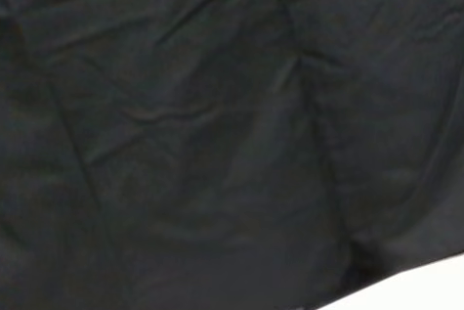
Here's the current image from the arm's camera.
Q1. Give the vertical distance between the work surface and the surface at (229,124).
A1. 160 mm

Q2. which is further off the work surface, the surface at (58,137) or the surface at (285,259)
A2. the surface at (58,137)

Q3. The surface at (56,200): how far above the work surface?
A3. 152 mm

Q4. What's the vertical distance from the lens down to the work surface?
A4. 206 mm

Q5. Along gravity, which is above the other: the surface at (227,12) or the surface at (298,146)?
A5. the surface at (227,12)

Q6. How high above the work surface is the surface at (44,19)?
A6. 254 mm

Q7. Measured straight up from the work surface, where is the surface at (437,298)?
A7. 0 mm

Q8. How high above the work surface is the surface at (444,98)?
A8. 126 mm

